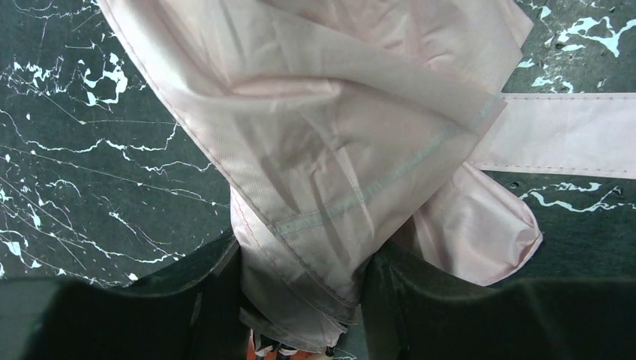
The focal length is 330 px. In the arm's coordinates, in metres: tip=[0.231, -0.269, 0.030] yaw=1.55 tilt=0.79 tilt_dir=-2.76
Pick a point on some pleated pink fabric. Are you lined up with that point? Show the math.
Pleated pink fabric: pixel (337, 104)
Spot straight below the gripper: (319, 213)
Error right in the image ≈ 0.030 m
Error up in the image ≈ 0.049 m
Image right, in the arm's axes = (cos(yaw), sin(yaw)) = (cos(1.55), sin(1.55)) = (0.021, 1.000)
Image up, in the arm's axes = (-sin(yaw), cos(yaw)) = (-1.000, 0.021)
Move = error right × image right + error up × image up = 0.030 × (0.021, 1.000) + 0.049 × (-1.000, 0.021) = (-0.048, 0.031) m
Goal = tip + move = (0.231, -0.269) + (-0.048, 0.031) = (0.183, -0.238) m
Length of the move = √((-0.048)² + 0.031²) = 0.057 m
Lined up (within 0.02 m)? 0.057 ≥ 0.02, so no
